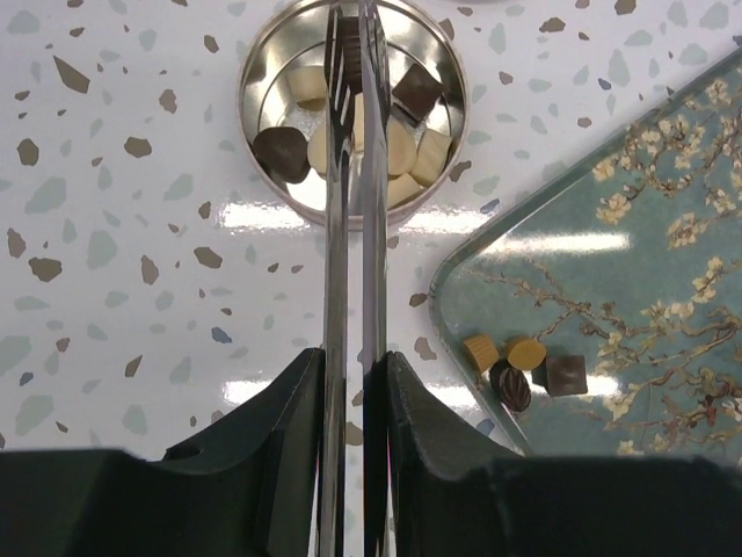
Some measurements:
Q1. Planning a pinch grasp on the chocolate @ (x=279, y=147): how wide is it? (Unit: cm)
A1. 3.2cm

